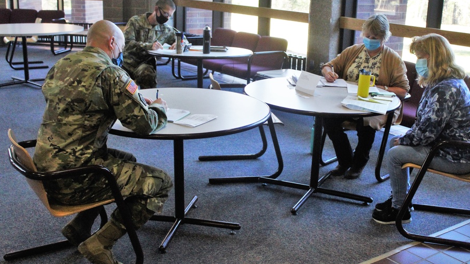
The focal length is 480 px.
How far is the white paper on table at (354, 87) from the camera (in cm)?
329.0
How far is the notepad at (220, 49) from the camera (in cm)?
530.1
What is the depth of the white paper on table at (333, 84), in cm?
353.2
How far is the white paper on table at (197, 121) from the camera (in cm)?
241.4
